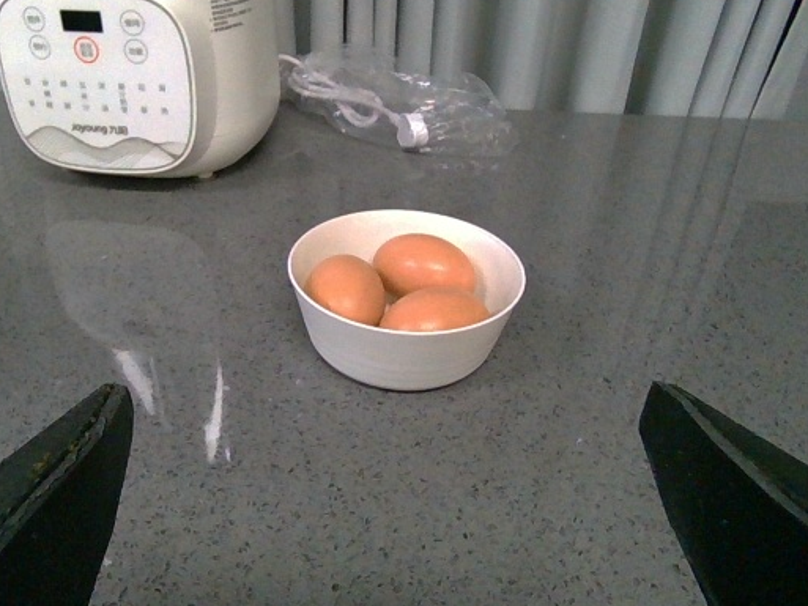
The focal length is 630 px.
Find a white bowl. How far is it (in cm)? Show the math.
Pixel: (388, 359)
Opposite edges: (298, 299), (518, 299)
Span in pixels = 518 - 298 = 220 px
Actual span ≈ 10.6 cm
Depth = focal length * actual span / span in pixels = 630 * 10.6 / 220 = 30.4 cm
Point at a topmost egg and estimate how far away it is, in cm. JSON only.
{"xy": [411, 262], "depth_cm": 33.3}
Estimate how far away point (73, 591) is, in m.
0.083
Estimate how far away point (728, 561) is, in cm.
8.2
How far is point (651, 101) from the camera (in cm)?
70.0
